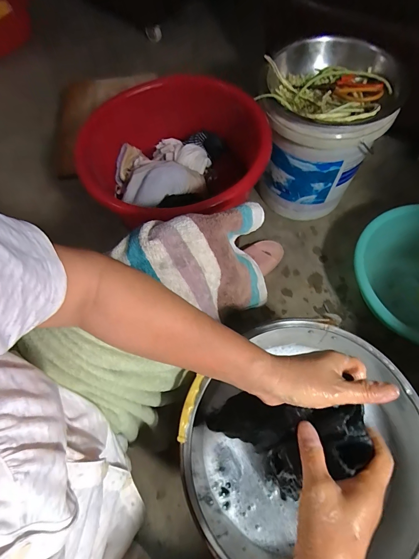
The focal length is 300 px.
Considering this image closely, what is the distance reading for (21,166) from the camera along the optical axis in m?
1.298

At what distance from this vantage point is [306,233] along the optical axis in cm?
88.8

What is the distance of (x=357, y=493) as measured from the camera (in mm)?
254

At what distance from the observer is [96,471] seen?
11.31 inches

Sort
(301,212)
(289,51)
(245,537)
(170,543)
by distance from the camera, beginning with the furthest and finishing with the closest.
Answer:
1. (301,212)
2. (289,51)
3. (170,543)
4. (245,537)

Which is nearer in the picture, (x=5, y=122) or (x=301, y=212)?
(x=301, y=212)

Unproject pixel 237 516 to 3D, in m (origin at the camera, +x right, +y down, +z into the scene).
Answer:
(0.041, 0.348, 0.448)

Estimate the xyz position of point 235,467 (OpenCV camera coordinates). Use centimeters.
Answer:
(4.0, 29.1, 47.1)

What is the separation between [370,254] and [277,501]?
0.585m

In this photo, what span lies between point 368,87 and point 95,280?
717mm

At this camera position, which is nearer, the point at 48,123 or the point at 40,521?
the point at 40,521

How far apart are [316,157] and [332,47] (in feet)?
0.851

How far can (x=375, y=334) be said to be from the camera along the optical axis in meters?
0.737

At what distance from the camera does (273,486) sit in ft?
1.508

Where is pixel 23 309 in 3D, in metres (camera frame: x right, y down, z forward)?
(-0.134, 0.021, 0.219)

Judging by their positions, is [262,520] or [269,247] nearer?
[262,520]

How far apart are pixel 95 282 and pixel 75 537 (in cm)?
22.7

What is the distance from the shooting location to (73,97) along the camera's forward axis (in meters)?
1.038

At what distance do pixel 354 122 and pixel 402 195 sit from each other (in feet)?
1.505

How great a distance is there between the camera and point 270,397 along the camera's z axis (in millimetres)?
305

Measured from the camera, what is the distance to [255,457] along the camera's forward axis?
1.577 ft

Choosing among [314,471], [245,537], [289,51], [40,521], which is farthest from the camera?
[289,51]

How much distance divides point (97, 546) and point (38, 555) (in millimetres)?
123
